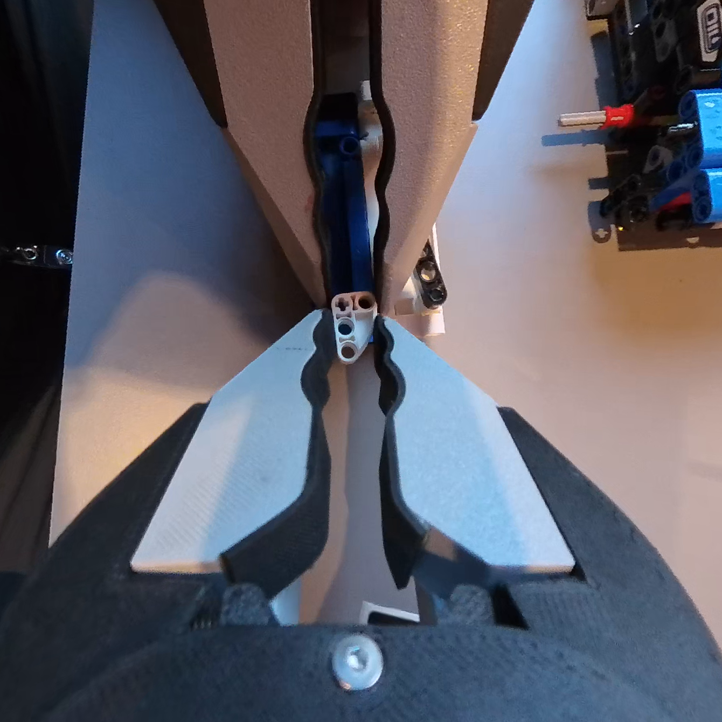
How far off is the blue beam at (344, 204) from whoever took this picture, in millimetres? 165 mm
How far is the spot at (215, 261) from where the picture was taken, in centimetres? 17 cm
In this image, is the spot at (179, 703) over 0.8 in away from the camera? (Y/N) Y
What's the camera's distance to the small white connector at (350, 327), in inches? 6 in
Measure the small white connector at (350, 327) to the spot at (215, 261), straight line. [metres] 0.07 m
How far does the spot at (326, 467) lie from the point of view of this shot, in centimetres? 9 cm
